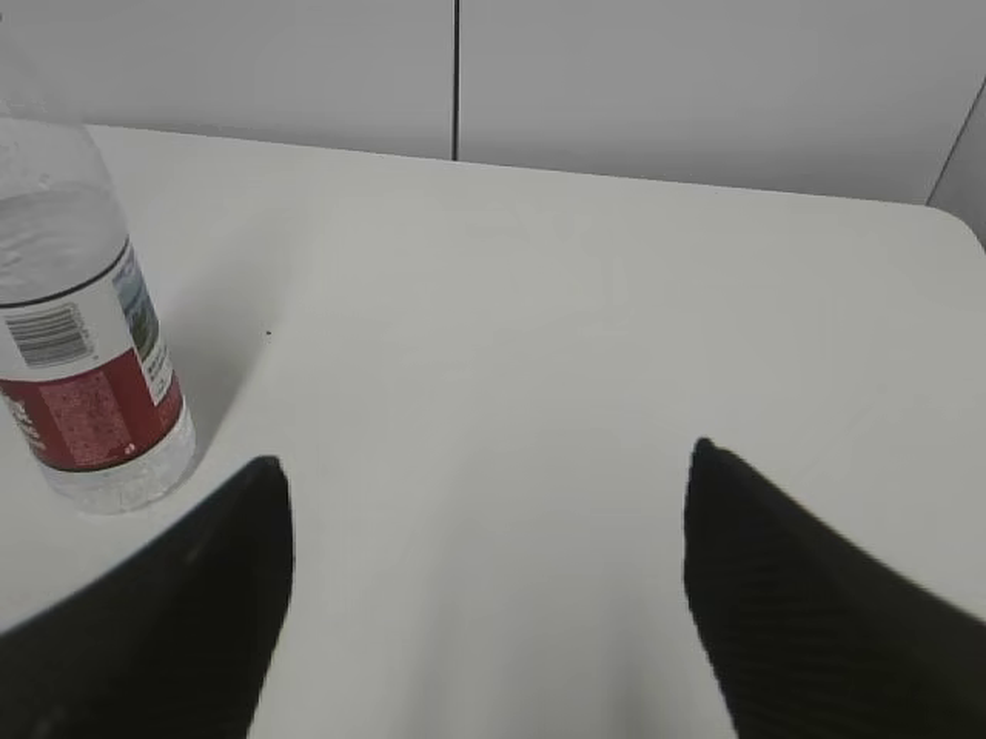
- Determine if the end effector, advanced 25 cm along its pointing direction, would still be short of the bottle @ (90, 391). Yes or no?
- No.
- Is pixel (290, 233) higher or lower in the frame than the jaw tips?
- In the frame, pixel (290, 233) appears higher than the jaw tips.
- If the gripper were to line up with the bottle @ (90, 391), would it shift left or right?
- I'm going with left.
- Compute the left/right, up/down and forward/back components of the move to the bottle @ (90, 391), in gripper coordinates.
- Go 14.6 cm left, 6.2 cm down and 15.6 cm forward.
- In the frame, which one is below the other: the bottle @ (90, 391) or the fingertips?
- In the frame, the fingertips are below the bottle @ (90, 391).
